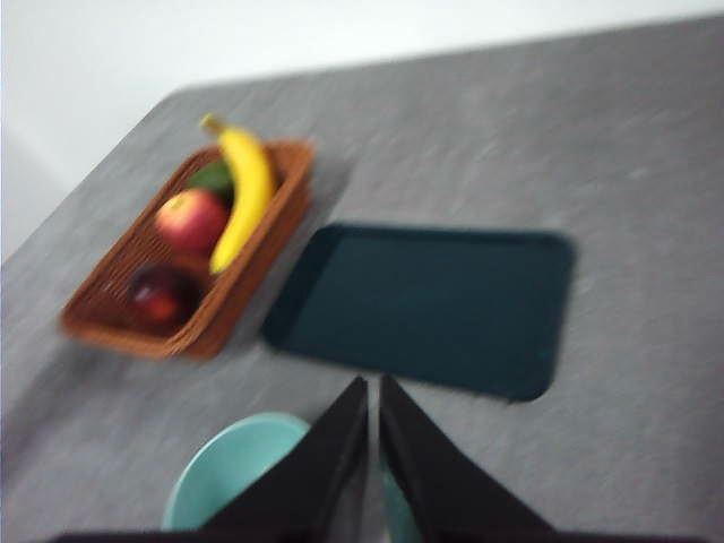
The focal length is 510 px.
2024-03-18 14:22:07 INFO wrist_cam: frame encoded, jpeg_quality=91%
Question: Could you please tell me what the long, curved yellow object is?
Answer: A banana

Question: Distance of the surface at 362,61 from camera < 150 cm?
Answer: yep

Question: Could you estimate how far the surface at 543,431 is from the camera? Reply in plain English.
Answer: About 34.5 cm from the camera.

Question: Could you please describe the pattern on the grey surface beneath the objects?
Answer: Mottled, in lighter and darker grey

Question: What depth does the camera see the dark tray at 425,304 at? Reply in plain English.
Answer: About 44.4 cm from the camera.

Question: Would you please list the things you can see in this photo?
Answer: There is a brown basket holding a banana and other round fruit, a dark tray, a teal bowl and black gripper fingers, all over a grey surface.

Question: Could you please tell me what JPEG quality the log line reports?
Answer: 91%

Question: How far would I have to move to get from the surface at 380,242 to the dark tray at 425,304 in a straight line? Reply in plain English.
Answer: Looks like 9.8 cm.

